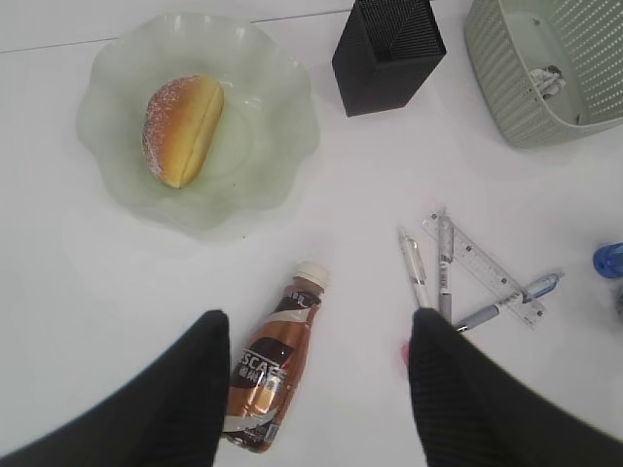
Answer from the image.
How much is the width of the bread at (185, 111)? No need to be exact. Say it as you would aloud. Six centimetres
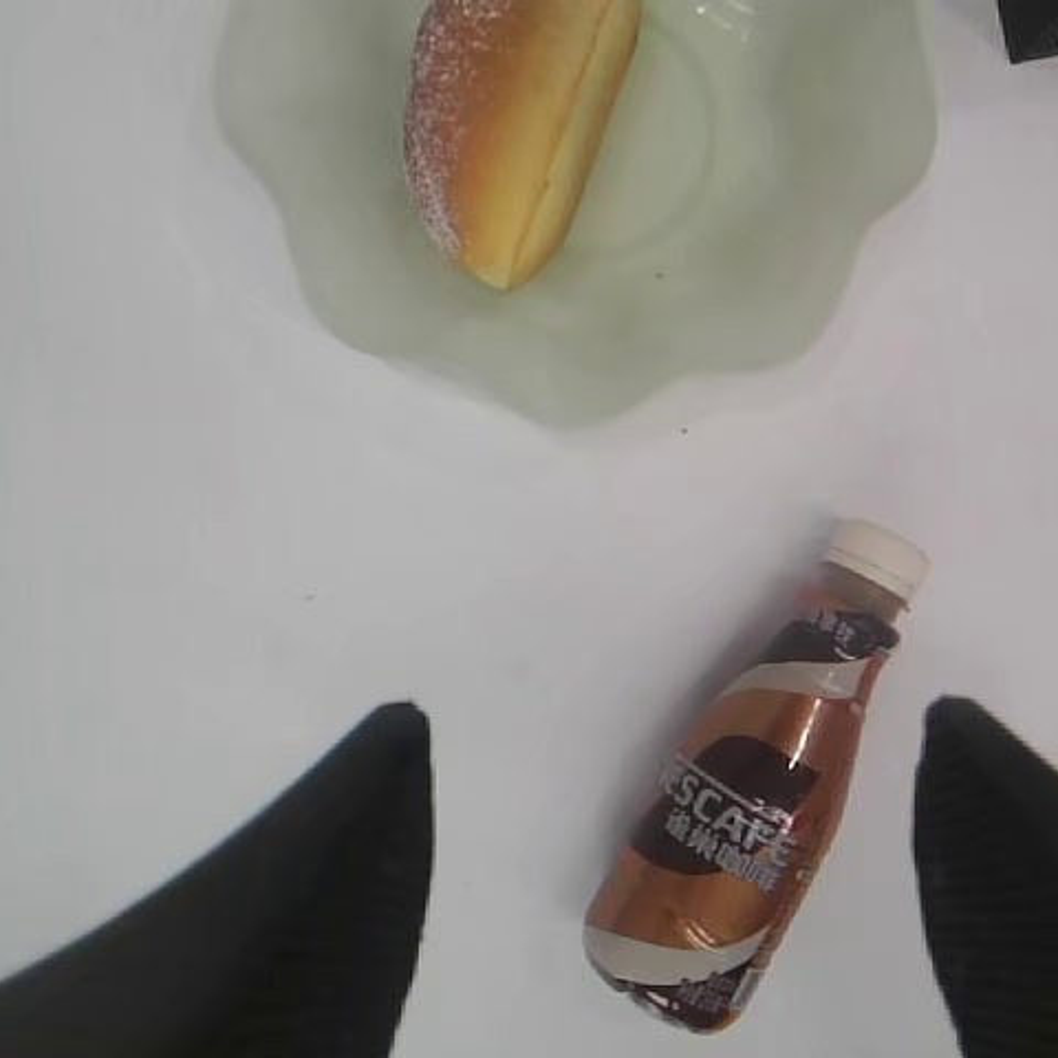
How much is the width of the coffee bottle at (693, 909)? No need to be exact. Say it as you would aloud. Five centimetres
